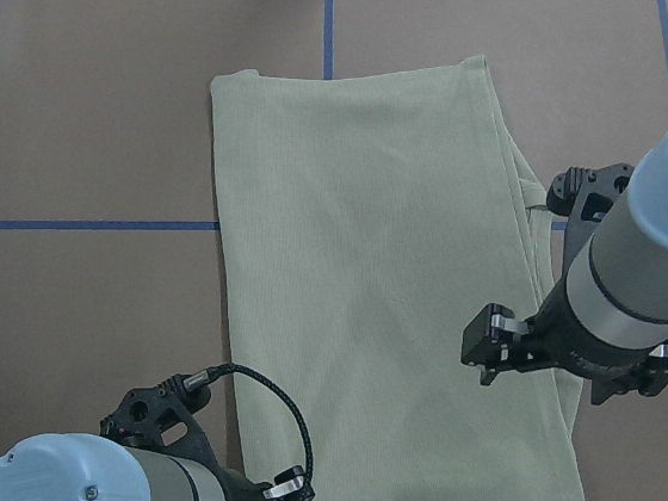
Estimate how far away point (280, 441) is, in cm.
77.1
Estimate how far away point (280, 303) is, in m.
0.851
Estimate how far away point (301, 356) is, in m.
0.829
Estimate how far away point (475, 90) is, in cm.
94.4
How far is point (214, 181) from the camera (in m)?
0.907
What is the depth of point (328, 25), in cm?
99.0
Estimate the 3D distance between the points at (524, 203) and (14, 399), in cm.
56.4
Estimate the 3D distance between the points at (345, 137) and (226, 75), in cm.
15.5
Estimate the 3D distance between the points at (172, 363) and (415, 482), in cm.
27.2
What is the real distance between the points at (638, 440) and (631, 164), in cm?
31.7
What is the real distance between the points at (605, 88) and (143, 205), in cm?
54.5
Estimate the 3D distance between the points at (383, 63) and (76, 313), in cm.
45.0
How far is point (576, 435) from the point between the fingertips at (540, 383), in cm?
16.4
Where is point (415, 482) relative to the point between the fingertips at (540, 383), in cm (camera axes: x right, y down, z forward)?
-9.4, 10.0, 10.2
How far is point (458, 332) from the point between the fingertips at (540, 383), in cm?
18.1
